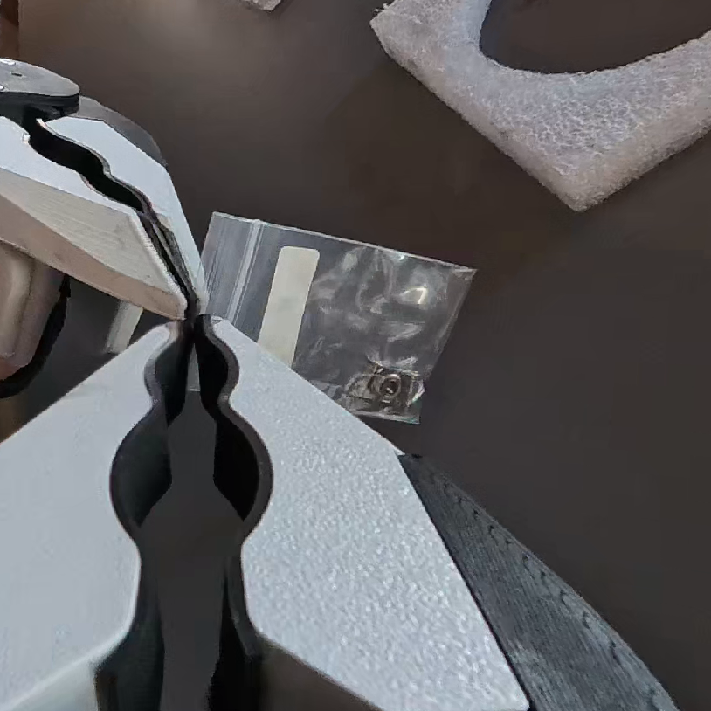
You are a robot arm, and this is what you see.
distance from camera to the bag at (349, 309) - 155 mm
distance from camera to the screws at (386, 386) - 160 mm
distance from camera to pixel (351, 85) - 264 mm
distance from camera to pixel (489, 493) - 161 mm
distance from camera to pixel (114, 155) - 189 mm
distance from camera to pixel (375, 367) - 159 mm
